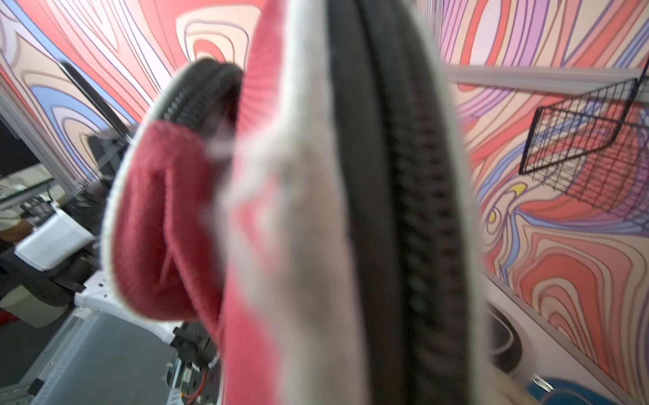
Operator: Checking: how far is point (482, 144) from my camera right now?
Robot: Roughly 57.4 cm from the viewpoint.
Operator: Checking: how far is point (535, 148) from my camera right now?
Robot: Roughly 46.4 cm from the viewpoint.
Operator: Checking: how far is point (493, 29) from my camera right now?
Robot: Roughly 47.0 cm from the viewpoint.
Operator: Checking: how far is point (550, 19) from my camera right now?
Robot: Roughly 38.5 cm from the viewpoint.
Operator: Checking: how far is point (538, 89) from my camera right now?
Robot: Roughly 42.3 cm from the viewpoint.
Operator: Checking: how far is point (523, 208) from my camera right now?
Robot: Roughly 51.9 cm from the viewpoint.
